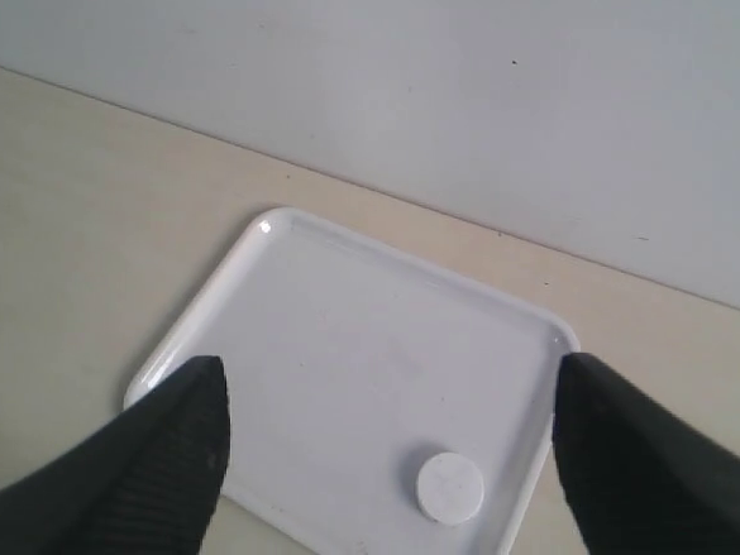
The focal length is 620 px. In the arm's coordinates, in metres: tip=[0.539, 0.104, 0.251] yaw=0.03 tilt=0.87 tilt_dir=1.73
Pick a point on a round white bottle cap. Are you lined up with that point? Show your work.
Round white bottle cap: at (448, 482)
Where the gripper would land if it went straight down: (450, 520)
Gap right in the image ~ 0.000 m
Gap up in the image ~ 0.021 m
Image right, in the arm's axes = (cos(yaw), sin(yaw)) = (cos(0.03), sin(0.03)) = (1.000, 0.030)
Image up, in the arm's axes = (-sin(yaw), cos(yaw)) = (-0.030, 1.000)
Move = gap right * image right + gap up * image up = 0.000 * (1.000, 0.030) + 0.021 * (-0.030, 1.000) = (-0.001, 0.021) m
Goal = tip + move = (0.539, 0.104) + (-0.001, 0.021) = (0.538, 0.125) m
Length of the move = sqrt((-0.001)**2 + 0.021**2) = 0.021 m
Lined up (within 0.02 m)? 0.021 >= 0.02, so no
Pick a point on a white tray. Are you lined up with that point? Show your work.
White tray: at (372, 359)
Where the gripper would land if it went straight down: (450, 520)
Gap right in the image ~ -0.048 m
Gap up in the image ~ 0.098 m
Image right, in the arm's axes = (cos(yaw), sin(yaw)) = (cos(0.03), sin(0.03)) = (1.000, 0.030)
Image up, in the arm's axes = (-sin(yaw), cos(yaw)) = (-0.030, 1.000)
Move = gap right * image right + gap up * image up = -0.048 * (1.000, 0.030) + 0.098 * (-0.030, 1.000) = (-0.051, 0.097) m
Goal = tip + move = (0.539, 0.104) + (-0.051, 0.097) = (0.488, 0.201) m
Length of the move = sqrt((-0.051)**2 + 0.097**2) = 0.110 m
Lined up (within 0.02 m)? 0.110 >= 0.02, so no
